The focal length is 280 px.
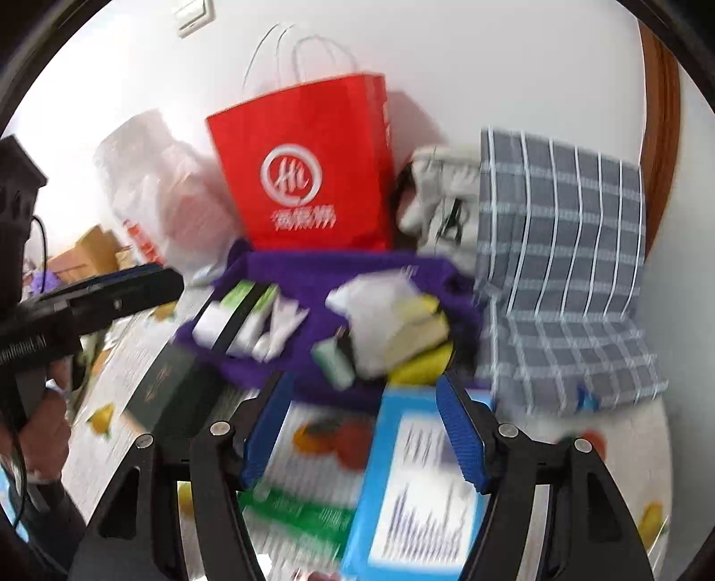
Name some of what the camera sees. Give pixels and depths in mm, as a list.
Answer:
- dark box (166, 385): 232 mm
- towel (313, 277): 402 mm
- blue box (420, 492): 154 mm

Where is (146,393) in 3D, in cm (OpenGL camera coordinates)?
(-24.3, -10.0, -22.4)

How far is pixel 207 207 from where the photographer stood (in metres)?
0.381

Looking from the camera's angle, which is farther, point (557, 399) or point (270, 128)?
point (270, 128)

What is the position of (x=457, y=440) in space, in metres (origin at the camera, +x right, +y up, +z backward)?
(0.033, -0.048, -0.085)

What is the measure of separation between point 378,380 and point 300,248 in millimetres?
247

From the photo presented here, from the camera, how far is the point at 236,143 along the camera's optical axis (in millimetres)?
297

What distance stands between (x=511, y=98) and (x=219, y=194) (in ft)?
1.842

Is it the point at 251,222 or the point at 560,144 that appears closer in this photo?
the point at 560,144

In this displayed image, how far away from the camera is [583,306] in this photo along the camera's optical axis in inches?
10.82

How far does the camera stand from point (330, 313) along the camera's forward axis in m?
0.353

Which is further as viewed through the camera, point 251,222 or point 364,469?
point 251,222

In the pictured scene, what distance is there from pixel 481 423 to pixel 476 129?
0.422 m

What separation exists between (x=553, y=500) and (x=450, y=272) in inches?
11.44

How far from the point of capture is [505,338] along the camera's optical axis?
0.265 metres

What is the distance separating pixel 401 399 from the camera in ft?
0.673

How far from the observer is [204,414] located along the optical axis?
261 millimetres

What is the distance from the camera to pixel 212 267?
16.34 inches
